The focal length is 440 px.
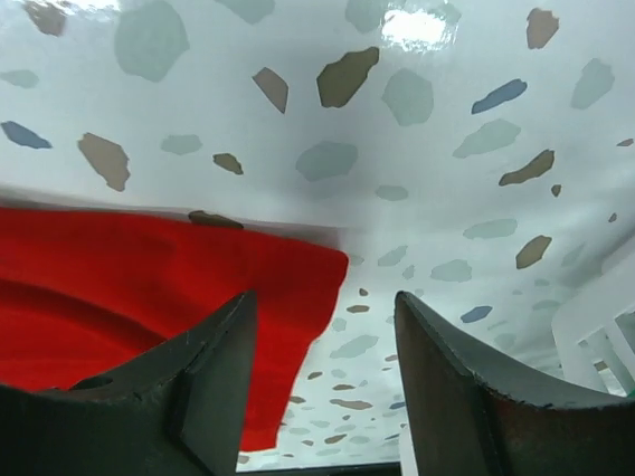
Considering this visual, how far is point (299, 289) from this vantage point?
0.171 m

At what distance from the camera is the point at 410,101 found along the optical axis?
0.127 metres

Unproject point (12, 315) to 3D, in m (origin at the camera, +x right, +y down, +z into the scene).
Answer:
(-0.114, 0.029, 0.165)

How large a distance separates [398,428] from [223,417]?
249mm

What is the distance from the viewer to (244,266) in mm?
162

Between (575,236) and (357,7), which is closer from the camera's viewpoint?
(357,7)

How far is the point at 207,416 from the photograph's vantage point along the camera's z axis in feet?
0.288

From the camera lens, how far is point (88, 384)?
7.3 cm

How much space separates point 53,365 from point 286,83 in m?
0.162

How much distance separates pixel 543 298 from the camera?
0.208 m

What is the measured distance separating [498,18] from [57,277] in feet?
0.527

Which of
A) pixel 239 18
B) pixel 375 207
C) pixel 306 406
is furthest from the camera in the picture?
pixel 306 406

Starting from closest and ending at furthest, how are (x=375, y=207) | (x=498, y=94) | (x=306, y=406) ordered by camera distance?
1. (x=498, y=94)
2. (x=375, y=207)
3. (x=306, y=406)

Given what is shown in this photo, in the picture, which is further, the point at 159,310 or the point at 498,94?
the point at 159,310

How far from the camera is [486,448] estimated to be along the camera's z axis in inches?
2.44

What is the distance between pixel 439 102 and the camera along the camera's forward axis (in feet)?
0.419

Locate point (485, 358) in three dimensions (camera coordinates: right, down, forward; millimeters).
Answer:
(34, 24, 87)

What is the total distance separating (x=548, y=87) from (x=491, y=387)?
98 millimetres

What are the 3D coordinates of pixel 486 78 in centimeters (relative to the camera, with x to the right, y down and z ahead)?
(4.8, -4.5, 12.4)

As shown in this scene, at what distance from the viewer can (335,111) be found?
12.7 centimetres

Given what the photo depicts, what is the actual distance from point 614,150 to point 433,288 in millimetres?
86

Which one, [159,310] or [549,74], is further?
[159,310]

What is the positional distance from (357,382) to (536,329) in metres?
0.103
